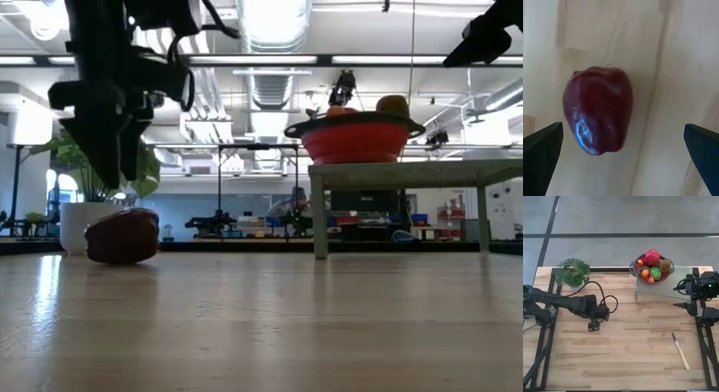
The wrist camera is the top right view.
Q1. would 70 mm of forward travel leave the gripper short of the dark red apple at <597, 116>
Answer yes or no.
A1. No

Q2. Would the tool's pointing direction hit within 40 mm of the dark red apple at <597, 116>? Answer yes or no.
A2. Yes

